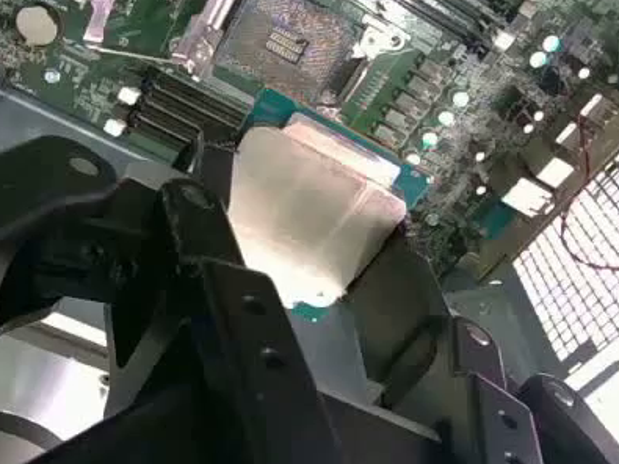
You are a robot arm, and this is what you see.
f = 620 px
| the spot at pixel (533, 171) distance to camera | 33.7 cm |
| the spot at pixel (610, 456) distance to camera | 10.0 cm |
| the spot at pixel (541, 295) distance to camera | 32.2 cm |
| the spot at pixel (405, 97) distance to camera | 32.8 cm |
